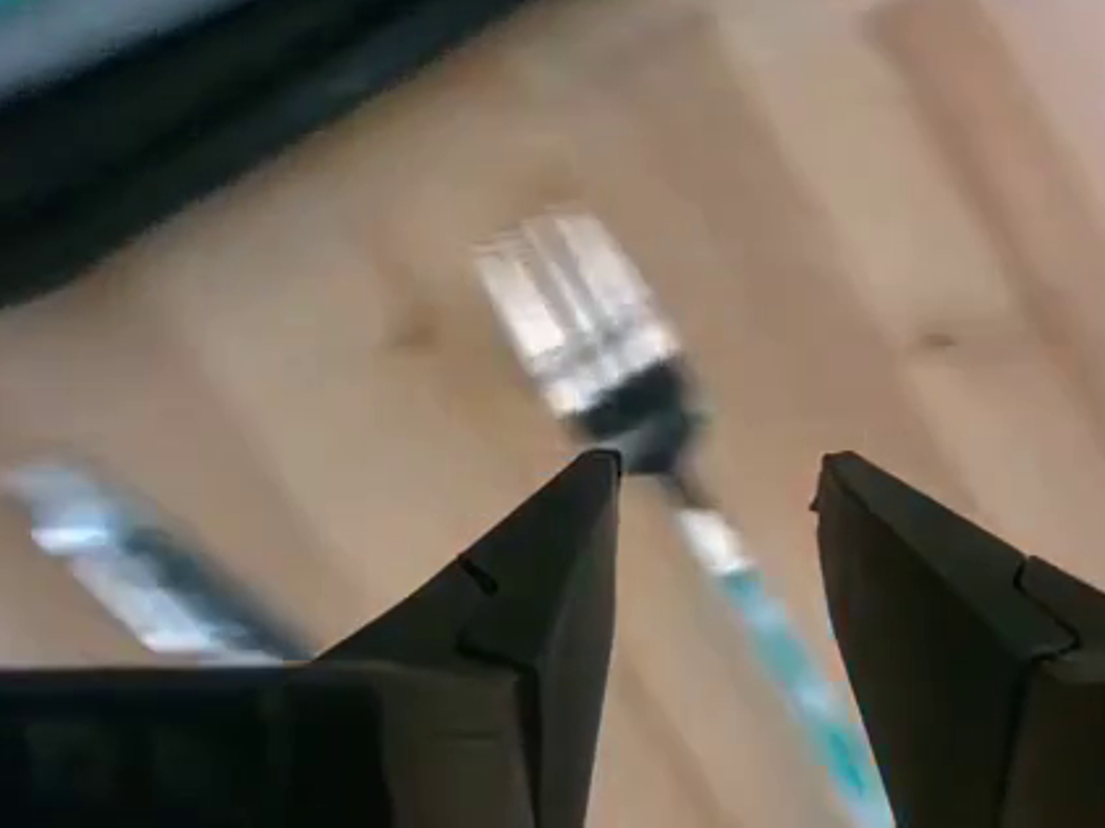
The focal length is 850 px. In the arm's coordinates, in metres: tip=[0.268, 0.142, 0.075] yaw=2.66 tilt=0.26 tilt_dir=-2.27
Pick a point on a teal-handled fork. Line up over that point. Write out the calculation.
Teal-handled fork: at (611, 383)
Going straight down, the gripper lands at: (676, 394)
Gap right in the image ≈ -0.015 m
Gap up in the image ≈ 0.002 m
Image right, in the arm's axes = (cos(yaw), sin(yaw)) = (cos(2.66), sin(2.66)) = (-0.886, 0.463)
Image up, in the arm's axes = (-sin(yaw), cos(yaw)) = (-0.463, -0.886)
Move = gap right × image right + gap up × image up = -0.015 × (-0.886, 0.463) + 0.002 × (-0.463, -0.886) = (0.012, -0.009) m
Goal = tip + move = (0.268, 0.142) + (0.012, -0.009) = (0.280, 0.133) m
Length of the move = √(0.012² + (-0.009)²) = 0.015 m
Already lined up (within 0.02 m)? 0.015 < 0.02, so yes
